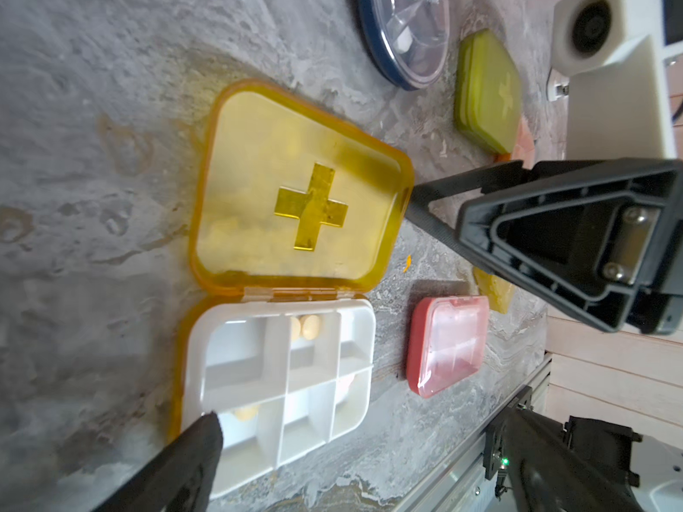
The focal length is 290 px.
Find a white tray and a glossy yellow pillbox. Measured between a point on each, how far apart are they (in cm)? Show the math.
White tray: at (304, 379), depth ≈ 12.7 cm
Glossy yellow pillbox: at (306, 187), depth ≈ 13.7 cm
Gap across the image ≈ 8.1 cm
Depth gap = 13.7 - 12.7 = 1.0 cm
Distance = sqrt(gap across the image^2 + depth gap^2) = sqrt(8.1^2 + 1.0^2) = 8.2 cm
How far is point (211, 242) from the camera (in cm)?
10.9
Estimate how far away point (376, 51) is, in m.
0.150
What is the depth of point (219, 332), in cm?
11.1
